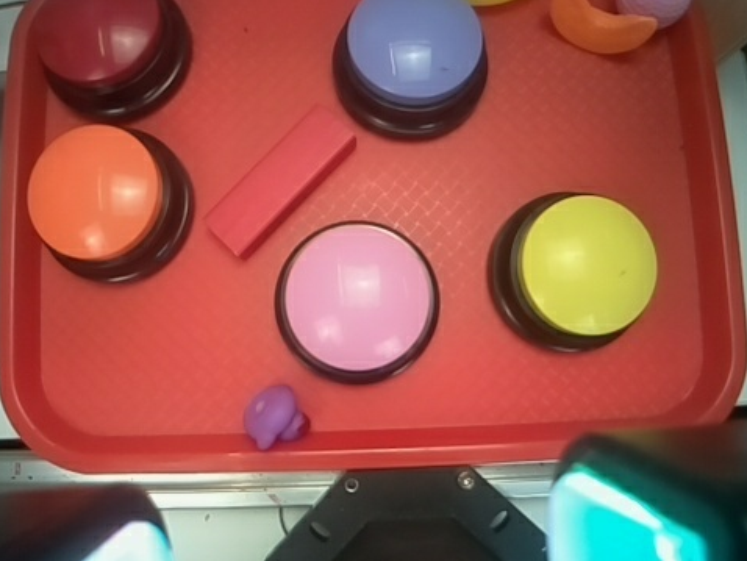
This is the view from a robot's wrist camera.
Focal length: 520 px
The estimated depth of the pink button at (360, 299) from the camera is 25.5 centimetres.
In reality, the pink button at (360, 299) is 8.0 centimetres wide.
